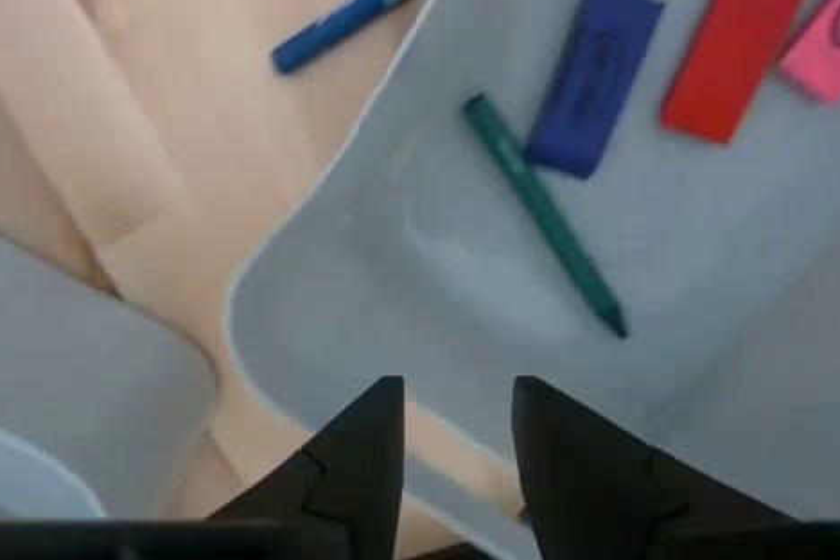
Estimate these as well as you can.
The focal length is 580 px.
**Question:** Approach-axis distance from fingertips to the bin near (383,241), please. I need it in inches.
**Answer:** I'd say 3.5 in.

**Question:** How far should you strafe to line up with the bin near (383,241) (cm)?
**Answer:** That's 2.1 cm left.

